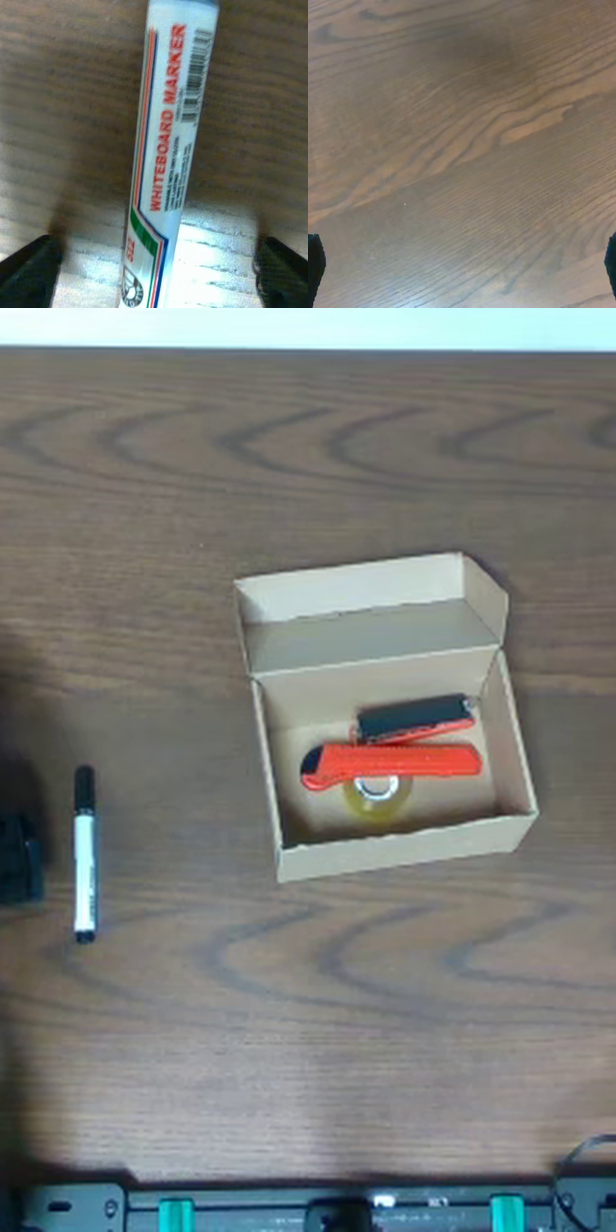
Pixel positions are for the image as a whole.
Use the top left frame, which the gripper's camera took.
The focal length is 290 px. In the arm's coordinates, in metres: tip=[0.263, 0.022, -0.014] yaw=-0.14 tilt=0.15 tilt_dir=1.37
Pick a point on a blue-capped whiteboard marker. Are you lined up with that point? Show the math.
Blue-capped whiteboard marker: pixel (168, 150)
Where the gripper would land: (154, 250)
Offset right in the image ~ 0.003 m
Offset up in the image ~ 0.040 m
Image right, in the arm's axes = (cos(yaw), sin(yaw)) = (cos(-0.14), sin(-0.14)) = (0.990, -0.140)
Image up, in the arm's axes = (-sin(yaw), cos(yaw)) = (0.140, 0.990)
Move = offset right * image right + offset up * image up = 0.003 * (0.990, -0.140) + 0.040 * (0.140, 0.990) = (0.009, 0.039) m
Target = tip + move = (0.263, 0.022) + (0.009, 0.039) = (0.272, 0.061) m
Distance to move = sqrt(0.009**2 + 0.039**2) = 0.040 m
Lined up (within 0.02 m)? 0.040 >= 0.02, so no
